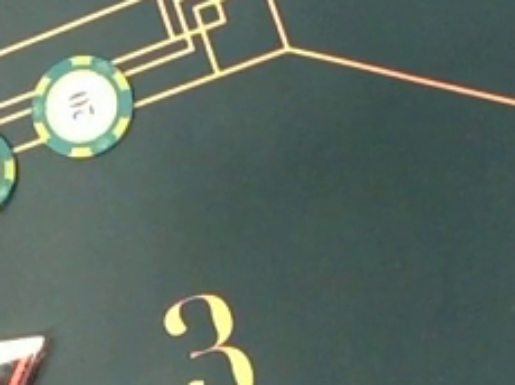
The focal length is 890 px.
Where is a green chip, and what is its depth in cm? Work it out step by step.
Location: (81, 108)
Edges: (32, 107), (133, 107)
Size in the image = 133 − 32 = 101 px
True size ≈ 4.0 cm
Depth = focal length × true size ÷ size in the image = 890 × 4.0 ÷ 101 = 35.2 cm
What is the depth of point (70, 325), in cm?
33.8
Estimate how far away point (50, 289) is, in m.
0.34
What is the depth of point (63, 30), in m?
0.34
